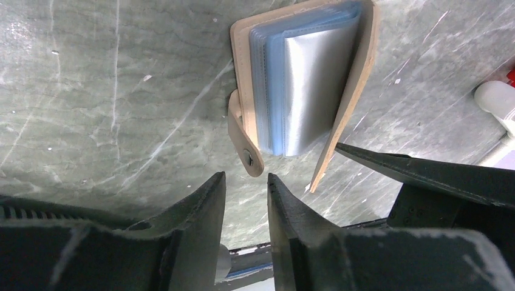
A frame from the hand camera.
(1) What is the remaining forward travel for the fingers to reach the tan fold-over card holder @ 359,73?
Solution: 0.05 m
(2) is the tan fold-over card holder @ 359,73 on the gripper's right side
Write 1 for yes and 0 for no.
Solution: 1
